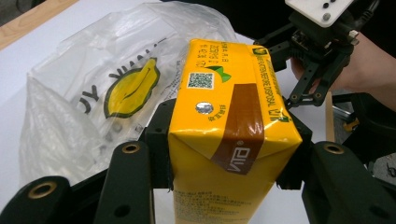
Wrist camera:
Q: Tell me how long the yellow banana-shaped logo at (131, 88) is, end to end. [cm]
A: 10.2
